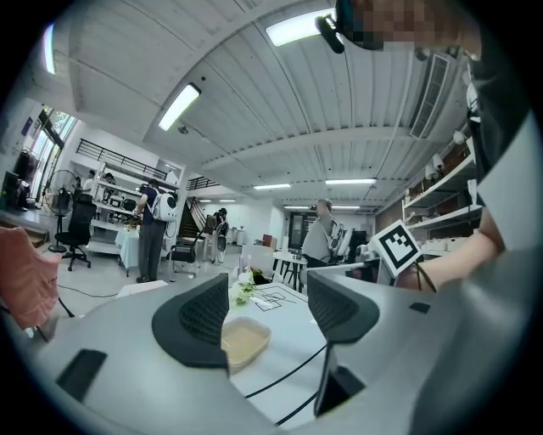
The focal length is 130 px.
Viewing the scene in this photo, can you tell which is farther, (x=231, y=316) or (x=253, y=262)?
(x=253, y=262)

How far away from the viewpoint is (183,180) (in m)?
3.061

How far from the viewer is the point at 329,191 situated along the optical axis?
428.6 cm

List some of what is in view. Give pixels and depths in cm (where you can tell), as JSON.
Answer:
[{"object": "flower stem", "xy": [244, 291], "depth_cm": 47.2}, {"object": "tray", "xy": [244, 341]}]

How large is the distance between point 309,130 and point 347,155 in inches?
42.64

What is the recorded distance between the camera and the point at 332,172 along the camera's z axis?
125.37 inches

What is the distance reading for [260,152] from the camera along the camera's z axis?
2.557 metres

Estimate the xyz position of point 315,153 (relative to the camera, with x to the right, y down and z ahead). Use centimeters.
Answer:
(95.9, -134.1, 252.7)

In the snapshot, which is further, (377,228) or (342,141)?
(377,228)

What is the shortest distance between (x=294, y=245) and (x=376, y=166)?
3493 mm

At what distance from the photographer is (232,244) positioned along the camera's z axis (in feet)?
15.113

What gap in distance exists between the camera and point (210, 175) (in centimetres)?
380.1

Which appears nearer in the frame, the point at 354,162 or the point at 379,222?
the point at 354,162

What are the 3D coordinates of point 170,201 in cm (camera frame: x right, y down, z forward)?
(-139.0, -18.9, 151.7)

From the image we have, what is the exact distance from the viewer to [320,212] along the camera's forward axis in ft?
5.424

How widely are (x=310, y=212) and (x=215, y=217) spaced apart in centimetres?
318.5

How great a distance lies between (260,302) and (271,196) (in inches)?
168.21

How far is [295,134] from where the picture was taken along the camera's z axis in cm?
211.2
